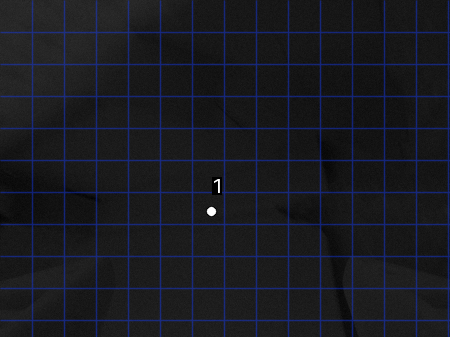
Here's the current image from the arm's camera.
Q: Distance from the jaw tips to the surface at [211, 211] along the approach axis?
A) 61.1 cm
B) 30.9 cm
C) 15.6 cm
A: C) 15.6 cm
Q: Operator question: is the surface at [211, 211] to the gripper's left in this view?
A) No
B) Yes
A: B) Yes
